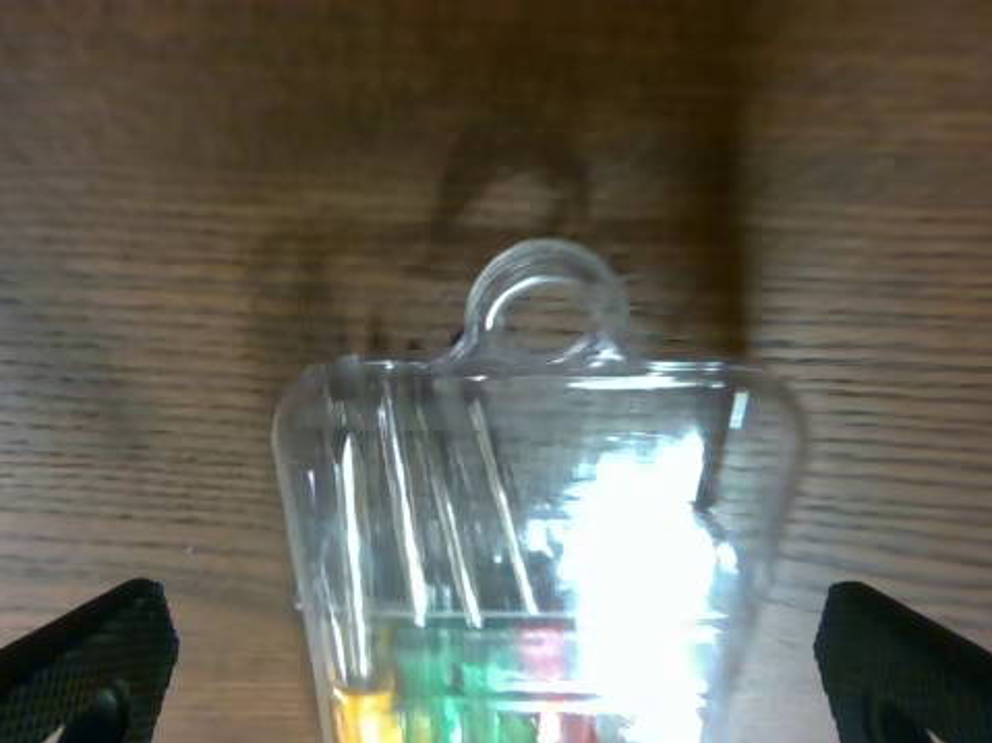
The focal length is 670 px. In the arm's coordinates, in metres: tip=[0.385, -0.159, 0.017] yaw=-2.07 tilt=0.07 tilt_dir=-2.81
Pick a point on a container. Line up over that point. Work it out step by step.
Container: pixel (535, 495)
Where the gripper would land: (483, 516)
Gap right in the image: about 0.008 m
Gap up in the image: about 0.003 m
Image right, in the arm's axes = (cos(yaw), sin(yaw)) = (cos(-2.07), sin(-2.07)) = (-0.479, -0.878)
Image up, in the arm's axes = (-sin(yaw), cos(yaw)) = (0.878, -0.479)
Move = gap right * image right + gap up * image up = 0.008 * (-0.479, -0.878) + 0.003 * (0.878, -0.479) = (-0.001, -0.008) m
Target = tip + move = (0.385, -0.159) + (-0.001, -0.008) = (0.384, -0.167) m
Length of the move = sqrt((-0.001)^2 + (-0.008)^2) = 0.008 m
Lined up already (within 0.02 m)? 0.008 < 0.02, so yes
